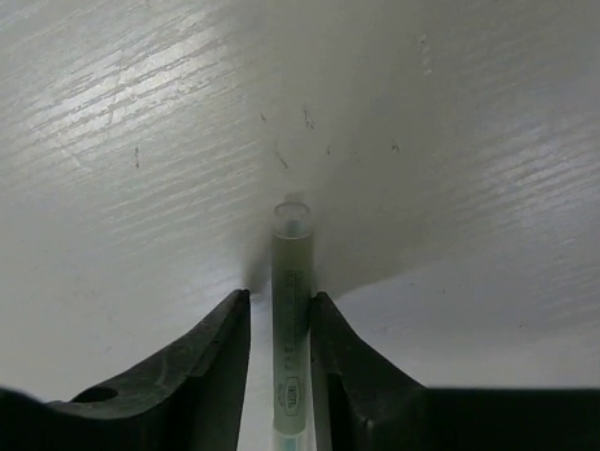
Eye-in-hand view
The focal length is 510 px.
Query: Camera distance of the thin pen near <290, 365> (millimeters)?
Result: That's 158 millimeters.
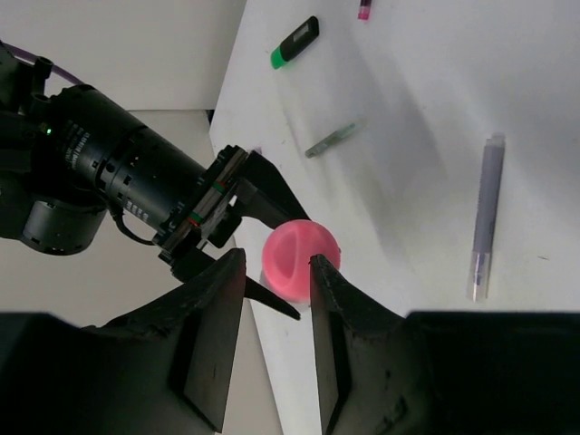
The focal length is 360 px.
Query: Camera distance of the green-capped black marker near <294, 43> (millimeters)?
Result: That's 448 millimeters.
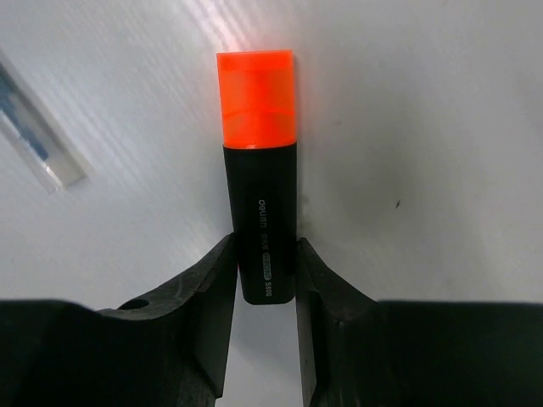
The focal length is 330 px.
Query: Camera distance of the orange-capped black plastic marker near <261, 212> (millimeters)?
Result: That's 125 millimeters.
